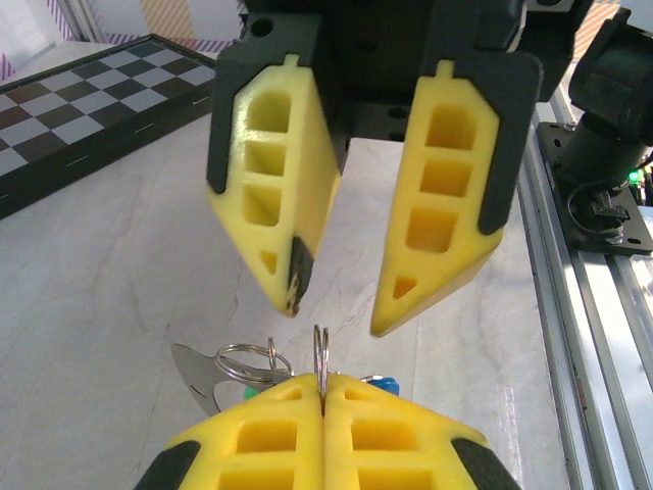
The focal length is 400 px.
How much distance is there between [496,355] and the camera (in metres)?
0.29

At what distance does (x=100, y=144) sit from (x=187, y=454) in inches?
17.31

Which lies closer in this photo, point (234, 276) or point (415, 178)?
point (415, 178)

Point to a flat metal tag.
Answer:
[194, 373]

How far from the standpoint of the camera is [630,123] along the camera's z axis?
0.32 m

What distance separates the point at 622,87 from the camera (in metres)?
0.31

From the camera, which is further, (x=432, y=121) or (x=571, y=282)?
(x=571, y=282)

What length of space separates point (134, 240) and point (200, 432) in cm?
33.6

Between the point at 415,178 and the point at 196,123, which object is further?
the point at 196,123

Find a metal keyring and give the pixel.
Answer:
(321, 352)

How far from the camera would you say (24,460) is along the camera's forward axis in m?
0.24

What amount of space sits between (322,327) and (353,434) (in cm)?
23.4

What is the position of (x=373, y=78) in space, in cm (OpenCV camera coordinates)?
(1.7, -5.3, 12.7)

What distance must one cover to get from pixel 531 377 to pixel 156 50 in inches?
22.96

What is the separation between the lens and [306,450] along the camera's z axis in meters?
0.06

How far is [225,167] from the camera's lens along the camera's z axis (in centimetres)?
10.3

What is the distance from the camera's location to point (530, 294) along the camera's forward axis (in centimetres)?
32.1

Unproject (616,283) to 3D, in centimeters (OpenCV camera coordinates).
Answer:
(24.6, 3.1, 32.9)

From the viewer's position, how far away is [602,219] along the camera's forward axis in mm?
359
